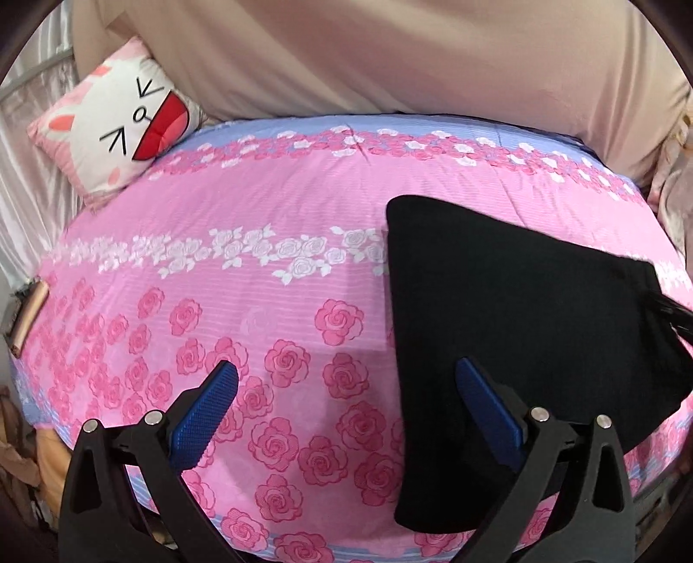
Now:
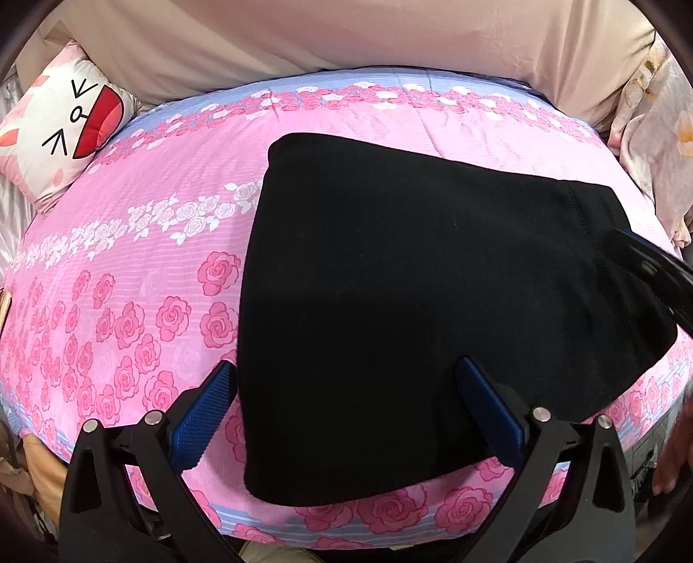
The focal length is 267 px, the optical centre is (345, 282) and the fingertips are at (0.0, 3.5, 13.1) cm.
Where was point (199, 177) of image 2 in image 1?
[297, 212]
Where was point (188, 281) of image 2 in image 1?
[304, 326]
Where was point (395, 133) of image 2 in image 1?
[483, 194]
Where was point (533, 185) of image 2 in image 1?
[599, 259]
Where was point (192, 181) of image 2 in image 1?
[289, 215]
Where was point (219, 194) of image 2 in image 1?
[326, 237]
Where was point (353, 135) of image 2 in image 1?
[447, 192]
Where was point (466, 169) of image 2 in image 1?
[552, 243]
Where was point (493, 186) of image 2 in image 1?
[570, 259]
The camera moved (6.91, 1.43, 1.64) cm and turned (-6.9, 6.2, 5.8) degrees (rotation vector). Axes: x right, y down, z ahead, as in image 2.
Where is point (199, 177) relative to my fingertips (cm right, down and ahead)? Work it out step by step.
In image 1: (297, 212)
Lens distortion: too large to triangulate
Depth by eye: about 24.6 cm
Right of the camera: about -16.0 cm
Down from the camera: about -11.6 cm
From the fingertips = (right, down, depth) - fingertips = (-16.0, -11.6, 24.6) - (0.0, 3.5, 13.1) = (-16.0, -15.1, 11.5) cm
Would closing now pinch that exact spot? no
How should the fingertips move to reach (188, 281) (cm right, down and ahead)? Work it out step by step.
In image 1: (304, 326)
Lens distortion: too large to triangulate
Depth by eye: about 17.6 cm
Right of the camera: about -11.8 cm
Down from the camera: about -0.1 cm
From the fingertips = (right, down, depth) - fingertips = (-11.8, -0.1, 17.6) - (0.0, 3.5, 13.1) = (-11.8, -3.6, 4.5) cm
Would closing now pinch that exact spot? no
